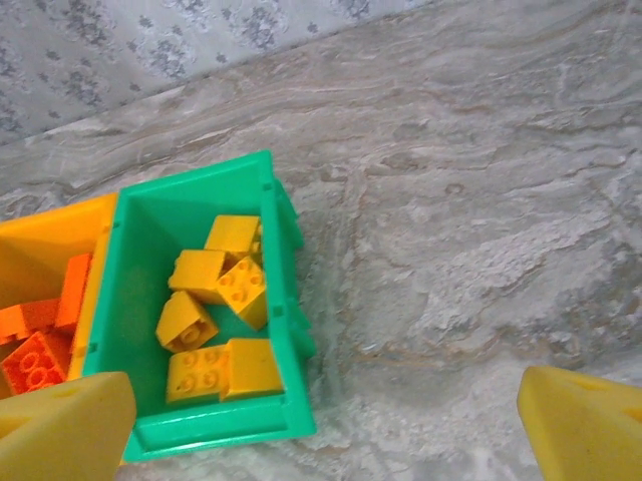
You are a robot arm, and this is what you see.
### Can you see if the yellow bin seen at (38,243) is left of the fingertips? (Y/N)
Y.

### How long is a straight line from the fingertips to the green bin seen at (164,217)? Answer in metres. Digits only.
0.253

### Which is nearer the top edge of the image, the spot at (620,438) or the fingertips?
The fingertips.

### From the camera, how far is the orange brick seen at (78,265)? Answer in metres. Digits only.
0.323

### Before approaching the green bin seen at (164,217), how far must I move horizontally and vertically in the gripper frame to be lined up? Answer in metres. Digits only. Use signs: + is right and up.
-0.124, -0.042

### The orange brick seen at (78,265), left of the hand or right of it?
left

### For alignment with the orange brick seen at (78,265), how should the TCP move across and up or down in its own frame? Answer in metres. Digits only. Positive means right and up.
-0.203, -0.084

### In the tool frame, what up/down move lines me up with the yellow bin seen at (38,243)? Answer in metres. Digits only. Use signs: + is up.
-0.062

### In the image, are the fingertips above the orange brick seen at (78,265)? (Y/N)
N.

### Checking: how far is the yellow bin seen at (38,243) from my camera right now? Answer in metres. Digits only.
0.310

